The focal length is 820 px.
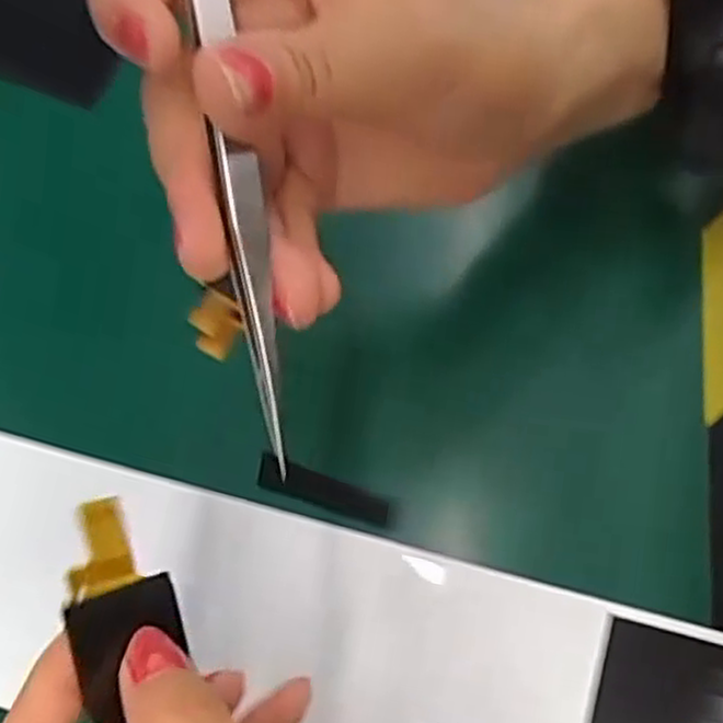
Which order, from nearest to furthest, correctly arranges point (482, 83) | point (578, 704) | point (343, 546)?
point (482, 83), point (578, 704), point (343, 546)

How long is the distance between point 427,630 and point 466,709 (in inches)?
1.08

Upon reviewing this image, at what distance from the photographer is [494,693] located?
24.8 centimetres

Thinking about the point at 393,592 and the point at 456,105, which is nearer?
the point at 456,105

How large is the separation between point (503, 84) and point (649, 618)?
0.163 meters

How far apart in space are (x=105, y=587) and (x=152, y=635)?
0.015 m

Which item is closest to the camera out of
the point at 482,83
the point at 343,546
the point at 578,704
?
the point at 482,83

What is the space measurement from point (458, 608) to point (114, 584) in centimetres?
11.9

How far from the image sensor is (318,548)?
0.891 feet

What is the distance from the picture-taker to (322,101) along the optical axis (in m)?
0.181

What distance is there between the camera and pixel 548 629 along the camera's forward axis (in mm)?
253

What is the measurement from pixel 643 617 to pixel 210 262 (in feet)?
0.566

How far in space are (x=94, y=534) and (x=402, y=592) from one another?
0.371 ft

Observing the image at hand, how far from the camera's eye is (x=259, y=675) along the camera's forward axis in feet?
0.862

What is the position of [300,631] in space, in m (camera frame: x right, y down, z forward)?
(-0.020, 0.089, 0.266)

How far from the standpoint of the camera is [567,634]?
0.251m

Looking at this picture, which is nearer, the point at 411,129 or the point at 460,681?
the point at 411,129

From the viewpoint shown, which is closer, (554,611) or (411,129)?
(411,129)

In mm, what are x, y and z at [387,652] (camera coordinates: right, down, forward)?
(8, 95, 258)

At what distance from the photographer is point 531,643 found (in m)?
0.252

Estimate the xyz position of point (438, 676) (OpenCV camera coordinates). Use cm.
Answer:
(2.5, 10.1, 25.3)

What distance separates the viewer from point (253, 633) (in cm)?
26.8

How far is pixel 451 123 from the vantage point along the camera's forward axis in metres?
0.205
